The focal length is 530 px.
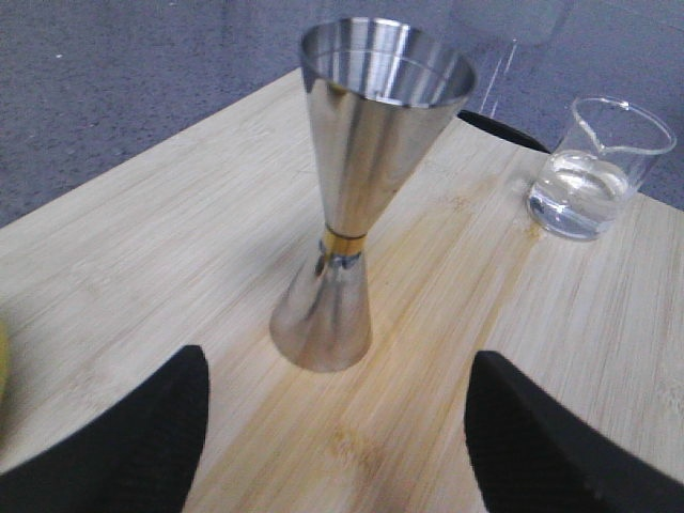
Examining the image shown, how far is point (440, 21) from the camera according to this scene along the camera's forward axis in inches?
21.18

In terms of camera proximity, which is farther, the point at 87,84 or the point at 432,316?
the point at 87,84

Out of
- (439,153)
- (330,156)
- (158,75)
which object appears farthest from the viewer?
(158,75)

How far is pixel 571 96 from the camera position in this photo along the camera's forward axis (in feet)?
1.505

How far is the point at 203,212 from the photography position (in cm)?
25.0

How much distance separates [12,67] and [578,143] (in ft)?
1.139

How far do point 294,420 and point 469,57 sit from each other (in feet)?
1.316

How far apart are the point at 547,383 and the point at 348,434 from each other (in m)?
0.085

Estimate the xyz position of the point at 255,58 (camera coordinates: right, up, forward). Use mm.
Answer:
(-68, 138, 413)

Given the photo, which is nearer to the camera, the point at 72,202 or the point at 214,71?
the point at 72,202

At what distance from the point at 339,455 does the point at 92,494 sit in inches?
4.86

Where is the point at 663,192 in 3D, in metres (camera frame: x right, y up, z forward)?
(0.221, 0.029, 0.367)

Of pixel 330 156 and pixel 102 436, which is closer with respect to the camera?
pixel 102 436

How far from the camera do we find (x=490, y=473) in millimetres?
102

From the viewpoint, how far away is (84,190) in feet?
0.809

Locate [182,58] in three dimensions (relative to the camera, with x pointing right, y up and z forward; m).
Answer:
(-0.119, 0.131, 0.393)

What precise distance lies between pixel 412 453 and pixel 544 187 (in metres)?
0.167

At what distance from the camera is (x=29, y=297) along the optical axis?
0.198 meters

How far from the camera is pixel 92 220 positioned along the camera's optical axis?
0.233 meters

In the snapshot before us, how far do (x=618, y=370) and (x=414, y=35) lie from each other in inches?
6.44

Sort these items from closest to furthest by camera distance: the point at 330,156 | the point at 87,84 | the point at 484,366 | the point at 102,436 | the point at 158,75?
1. the point at 102,436
2. the point at 484,366
3. the point at 330,156
4. the point at 87,84
5. the point at 158,75

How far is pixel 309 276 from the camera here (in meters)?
0.194

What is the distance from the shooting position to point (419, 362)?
8.17 inches
